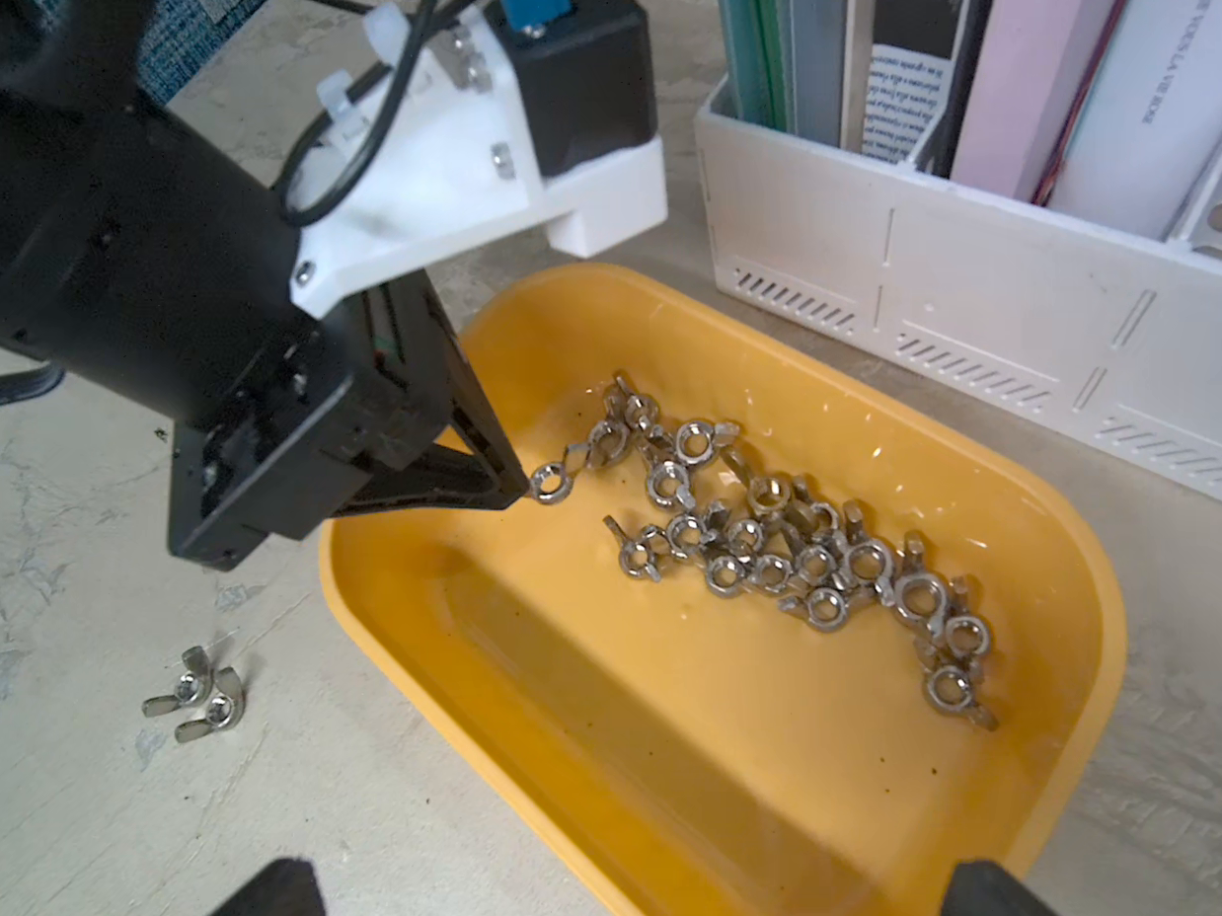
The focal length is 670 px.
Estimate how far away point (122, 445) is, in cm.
39.2
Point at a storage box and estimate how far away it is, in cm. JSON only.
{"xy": [1108, 636], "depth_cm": 17.6}
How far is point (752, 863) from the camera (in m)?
0.234
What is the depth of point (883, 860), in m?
0.227
